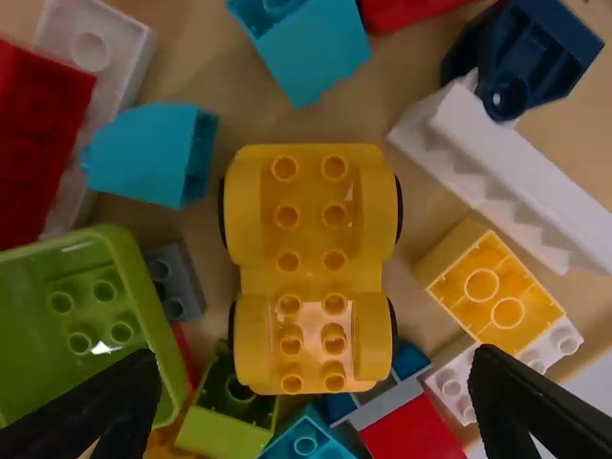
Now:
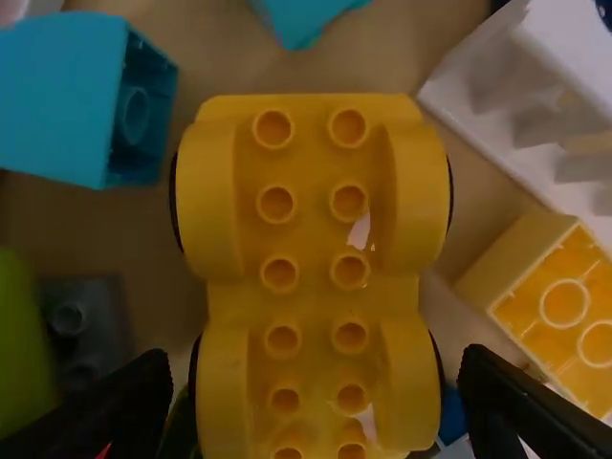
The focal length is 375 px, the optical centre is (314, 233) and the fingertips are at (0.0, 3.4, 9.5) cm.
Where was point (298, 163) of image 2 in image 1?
[302, 193]
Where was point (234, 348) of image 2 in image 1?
[257, 310]
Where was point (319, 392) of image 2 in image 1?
[314, 340]
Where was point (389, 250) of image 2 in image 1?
[359, 248]
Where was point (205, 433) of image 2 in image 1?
[239, 365]
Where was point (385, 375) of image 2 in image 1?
[357, 330]
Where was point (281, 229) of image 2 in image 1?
[290, 233]
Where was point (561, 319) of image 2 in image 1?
[480, 296]
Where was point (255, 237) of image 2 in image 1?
[273, 238]
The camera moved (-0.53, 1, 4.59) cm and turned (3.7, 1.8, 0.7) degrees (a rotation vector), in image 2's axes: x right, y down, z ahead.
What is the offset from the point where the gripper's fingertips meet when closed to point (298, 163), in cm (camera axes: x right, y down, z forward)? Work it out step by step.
Same point in image 1: (302, 193)
Lens distortion: small
With the camera's turn undone = (302, 193) rotated by (-3.7, -1.8, -0.7) degrees = (290, 218)
Disparity in y = 218 - 163 = 55 px
Pixels from centre = 218 - 233 = -15 px
Depth = (focal length * move down - pixels from centre * move ahead) / disparity = (375 * 1 - (-15) * 4.59) / 55 = (375 - (-68.85)) / 55 = 443.85 / 55 = 8.1 cm
Right of the camera = (x - centre x) * depth / focal length = (298 - 314) * 8.1 / 375 = -0.3 cm
Down from the camera = (y - centre y) * depth / focal length = (163 - 233) * 8.1 / 375 = -1.5 cm
Offset = (right, down, depth) - fingertips = (-0.3, -1.5, 8.1) - (0.0, 3.4, 9.5) = (-0.3, -4.9, -1.4) cm
Between the fingers? no
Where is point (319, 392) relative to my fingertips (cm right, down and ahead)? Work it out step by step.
Same point in image 1: (314, 340)
Lens distortion: small
With the camera's turn undone = (314, 340) rotated by (-3.7, -1.8, -0.7) degrees = (304, 367)
Disparity in y = 367 - 392 = -25 px
Pixels from centre = 367 - 233 = 134 px
Depth = (focal length * move down - pixels from centre * move ahead) / disparity = (375 * 1 - 134 * 4.59) / (-25) = (375 - 615.06) / (-25) = -240.06 / (-25) = 9.6 cm
Right of the camera = (x - centre x) * depth / focal length = (319 - 314) * 9.6 / 375 = 0.1 cm
Down from the camera = (y - centre y) * depth / focal length = (392 - 233) * 9.6 / 375 = 4.1 cm
Offset = (right, down, depth) - fingertips = (0.1, 4.1, 9.6) - (0.0, 3.4, 9.5) = (0.1, 0.7, 0.1) cm
Between the fingers? yes
